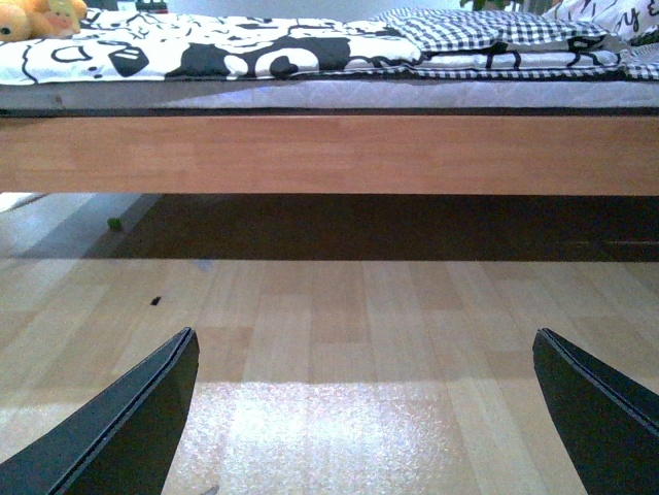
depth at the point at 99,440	6.6 cm
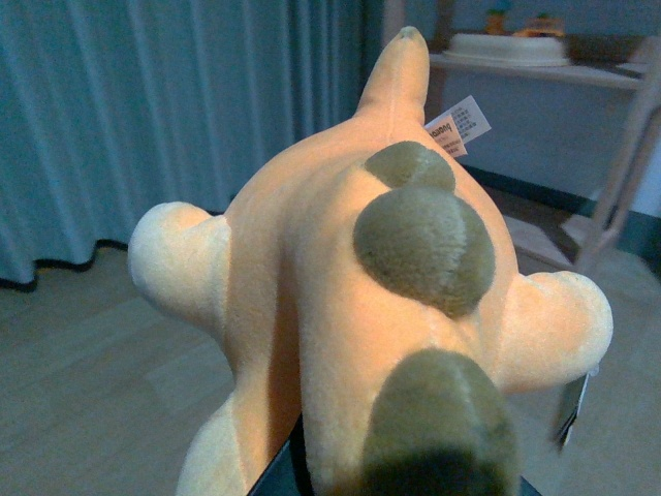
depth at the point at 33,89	91.3 cm
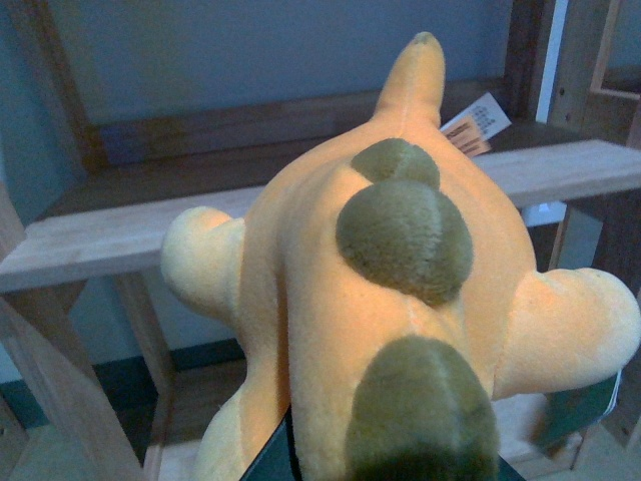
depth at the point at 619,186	35.1 cm
